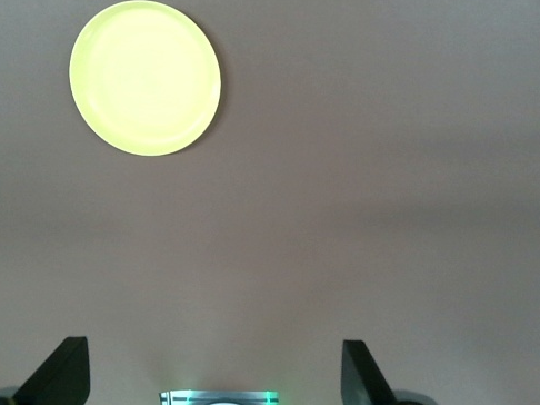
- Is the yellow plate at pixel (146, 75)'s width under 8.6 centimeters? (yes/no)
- no
